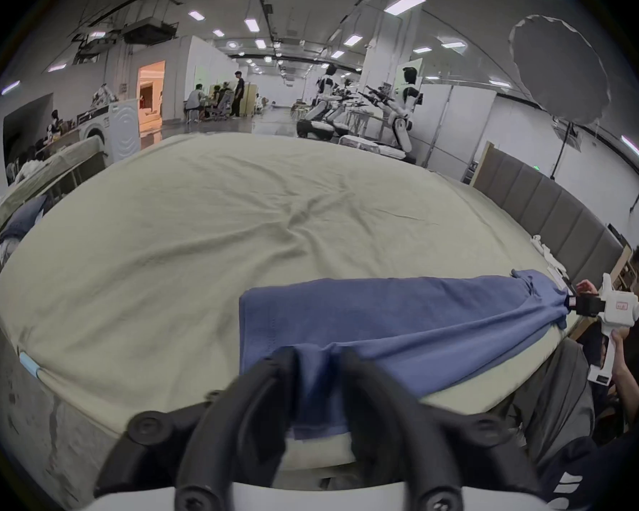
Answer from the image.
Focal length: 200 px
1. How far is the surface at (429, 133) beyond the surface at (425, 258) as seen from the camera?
Around 267.6 cm.
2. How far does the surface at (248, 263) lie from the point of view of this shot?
Around 21.4 cm.
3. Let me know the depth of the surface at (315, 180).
Around 44.2 cm.
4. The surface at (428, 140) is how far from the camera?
Around 302.3 cm.
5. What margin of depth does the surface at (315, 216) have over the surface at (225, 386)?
Around 19.8 cm.
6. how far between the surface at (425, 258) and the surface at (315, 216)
Around 18.4 cm.
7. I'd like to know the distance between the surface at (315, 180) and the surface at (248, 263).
Around 29.6 cm.
